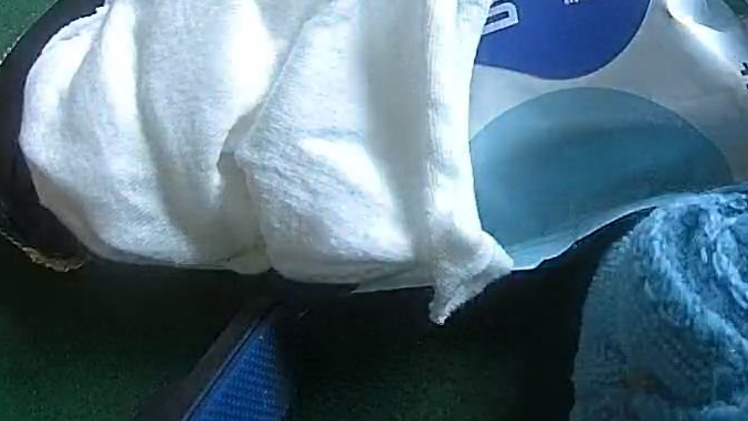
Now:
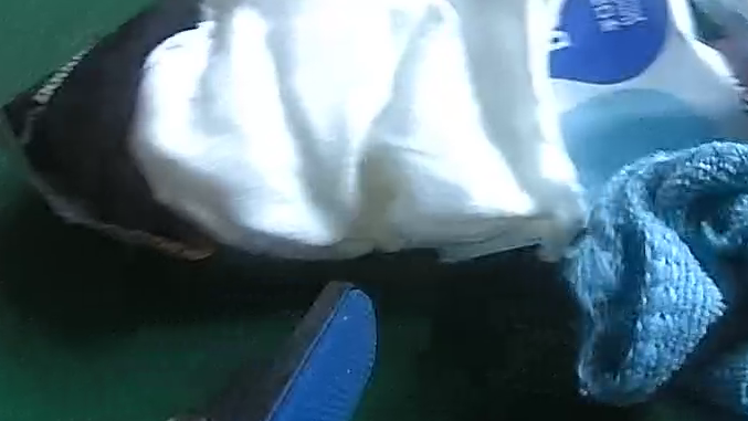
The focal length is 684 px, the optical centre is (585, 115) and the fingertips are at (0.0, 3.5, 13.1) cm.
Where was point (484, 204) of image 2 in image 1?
[347, 244]
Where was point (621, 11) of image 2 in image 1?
out of view
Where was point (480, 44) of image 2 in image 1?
[379, 27]
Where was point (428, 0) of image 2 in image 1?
out of view
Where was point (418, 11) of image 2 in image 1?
out of view
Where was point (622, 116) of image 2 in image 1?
[565, 127]
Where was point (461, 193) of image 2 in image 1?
[321, 228]
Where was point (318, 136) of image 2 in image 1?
[173, 147]
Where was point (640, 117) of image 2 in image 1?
[590, 129]
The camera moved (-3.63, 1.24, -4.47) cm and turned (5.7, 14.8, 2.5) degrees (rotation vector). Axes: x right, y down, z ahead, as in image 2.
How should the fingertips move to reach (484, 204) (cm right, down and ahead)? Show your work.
Same point in image 1: (347, 244)
Lens distortion: noticeable, but triangulation still works here
With the camera's turn undone = (347, 244) rotated by (-5.7, -14.8, -2.5) degrees = (122, 356)
Disparity in x = 122 − 484 = -362 px
Pixels from centre = 122 − 585 = -463 px
Depth = (focal length × move right − pixels from centre × move ahead) ÷ disparity = (684 × (-3.63) − (-463) × (-4.47)) ÷ (-362) = (-2482.92 − 2069.61) ÷ (-362) = -4552.53 ÷ (-362) = 12.6 cm
Right of the camera = (x − centre x) × depth ÷ focal length = (484 − 585) × 12.6 ÷ 684 = -1.9 cm
Down from the camera = (y − centre y) × depth ÷ focal length = (204 − 115) × 12.6 ÷ 684 = 1.6 cm
From the fingertips = (right, down, depth) − fingertips = (-1.9, 1.6, 12.6) − (0.0, 3.5, 13.1) = (-1.9, -1.9, -0.5) cm
Would the fingertips close on that exact spot? no
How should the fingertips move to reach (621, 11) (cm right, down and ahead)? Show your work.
Same point in image 1: out of view, so can't triangulate
Depth ≈ 15.3 cm
Right of the camera = (x − centre x) × depth ÷ focal length = (621 − 585) × 15.3 ÷ 684 = 0.8 cm
Down from the camera = (y − centre y) × depth ÷ focal length = (11 − 115) × 15.3 ÷ 684 = -2.3 cm
From the fingertips = (right, down, depth) − fingertips = (0.8, -2.3, 15.3) − (0.0, 3.5, 13.1) = (0.8, -5.8, 2.2) cm
Would the fingertips close on that exact spot? no
